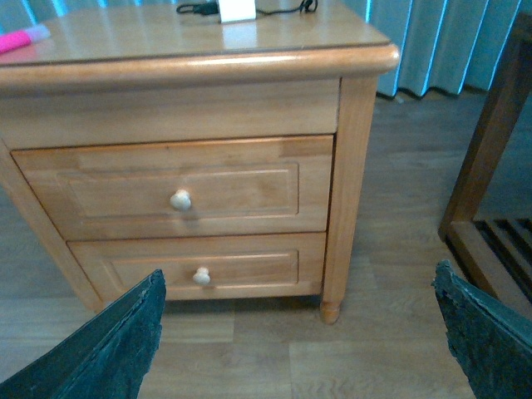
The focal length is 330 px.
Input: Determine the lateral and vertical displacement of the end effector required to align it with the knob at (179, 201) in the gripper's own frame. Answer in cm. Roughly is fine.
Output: The gripper should go 12 centimetres left and 13 centimetres down.
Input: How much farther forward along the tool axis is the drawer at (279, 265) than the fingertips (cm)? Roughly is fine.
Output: 31 centimetres.
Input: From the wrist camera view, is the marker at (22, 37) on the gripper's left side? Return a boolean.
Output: True
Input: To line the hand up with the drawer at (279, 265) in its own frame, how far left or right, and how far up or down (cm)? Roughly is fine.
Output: Right by 1 centimetre, then down by 27 centimetres.
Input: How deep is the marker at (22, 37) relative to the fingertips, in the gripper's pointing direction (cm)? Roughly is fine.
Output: 34 centimetres.
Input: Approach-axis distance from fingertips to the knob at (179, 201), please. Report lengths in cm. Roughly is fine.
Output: 28 centimetres.
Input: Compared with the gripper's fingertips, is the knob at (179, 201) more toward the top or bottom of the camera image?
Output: The knob at (179, 201) is closer to the top edge than the gripper's fingertips.
